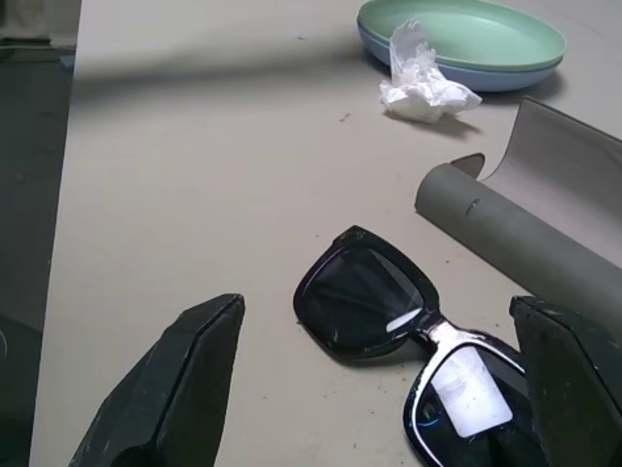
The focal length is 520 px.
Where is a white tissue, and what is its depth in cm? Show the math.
Location: (418, 94)
Endpoints: (387, 107), (437, 66)
Size in the image = √((437 - 387)² + (107 - 66)²) = 65 px
True size ≈ 4.6 cm
Depth = focal length × true size / size in the image = 520 × 4.6 / 65 = 36.8 cm
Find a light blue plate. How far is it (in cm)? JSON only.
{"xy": [497, 80], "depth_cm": 40.6}
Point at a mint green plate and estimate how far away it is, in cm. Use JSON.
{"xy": [475, 34], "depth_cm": 51.3}
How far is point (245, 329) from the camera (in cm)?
21.0
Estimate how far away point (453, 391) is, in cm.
18.6
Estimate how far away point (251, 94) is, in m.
0.38
